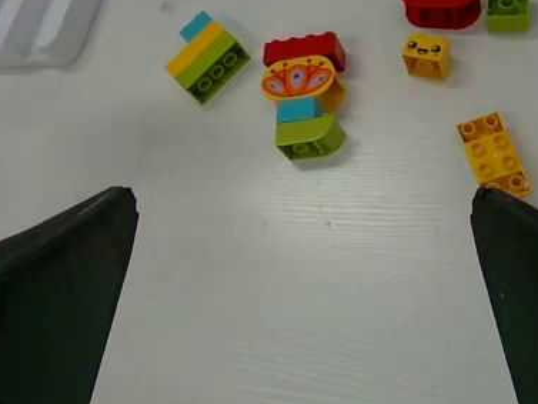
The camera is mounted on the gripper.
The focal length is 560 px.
Query: If a robot sorting these two by position mixed up its rule and ordered them right-to-left instead of left-to-right, which comes first, the blue brick near (297,109) or the small yellow face cube near (427,52)?
Result: the small yellow face cube
Query: Along the image's horizontal, which way should someone push the small yellow face cube near (427,52) to move it toward the blue brick near (297,109), right or left?
Result: left
